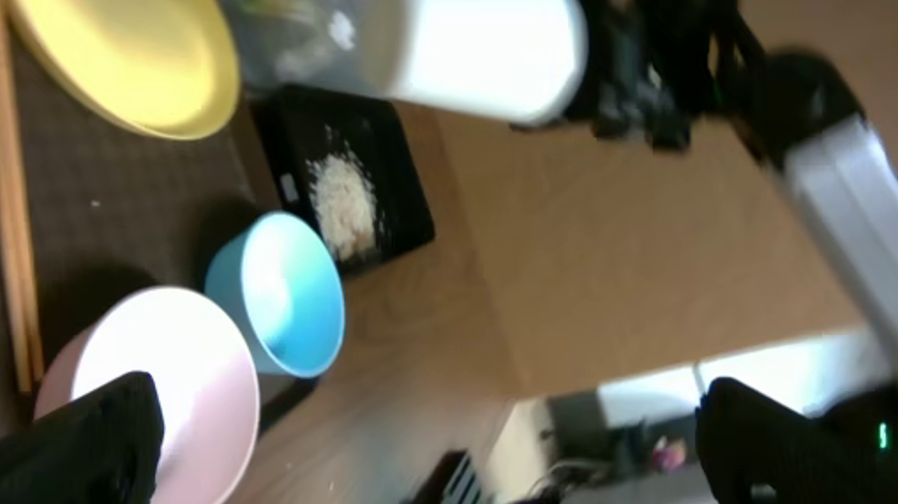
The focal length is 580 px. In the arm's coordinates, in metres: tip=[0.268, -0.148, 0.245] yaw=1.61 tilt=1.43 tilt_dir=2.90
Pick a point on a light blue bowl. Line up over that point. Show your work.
Light blue bowl: pixel (272, 272)
Going straight down, the gripper lands: left of the picture
Offset right in the picture ≈ 0.181 m
Offset up in the picture ≈ 0.244 m
Picture right, in the arm's axes = (cos(yaw), sin(yaw)) = (cos(1.61), sin(1.61)) = (-0.039, 0.999)
Picture up, in the arm's axes = (-sin(yaw), cos(yaw)) = (-0.999, -0.039)
Move = offset right * picture right + offset up * picture up = 0.181 * (-0.039, 0.999) + 0.244 * (-0.999, -0.039) = (-0.251, 0.171) m
New position = tip + move = (0.268, -0.148) + (-0.251, 0.171) = (0.017, 0.023) m
Distance to move = sqrt((-0.251)^2 + 0.171^2) = 0.304 m
Lined up already (within 0.02 m)? 0.304 >= 0.02, so no
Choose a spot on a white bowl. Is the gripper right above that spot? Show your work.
White bowl: pixel (166, 333)
Going straight down, the gripper lands: left of the picture
Offset right in the picture ≈ 0.101 m
Offset up in the picture ≈ 0.136 m
Picture right, in the arm's axes = (cos(yaw), sin(yaw)) = (cos(1.61), sin(1.61)) = (-0.039, 0.999)
Picture up, in the arm's axes = (-sin(yaw), cos(yaw)) = (-0.999, -0.039)
Move = offset right * picture right + offset up * picture up = 0.101 * (-0.039, 0.999) + 0.136 * (-0.999, -0.039) = (-0.140, 0.096) m
New position = tip + move = (0.268, -0.148) + (-0.140, 0.096) = (0.128, -0.052) m
Distance to move = sqrt((-0.140)^2 + 0.096^2) = 0.170 m
Lined up (within 0.02 m)? 0.170 >= 0.02, so no
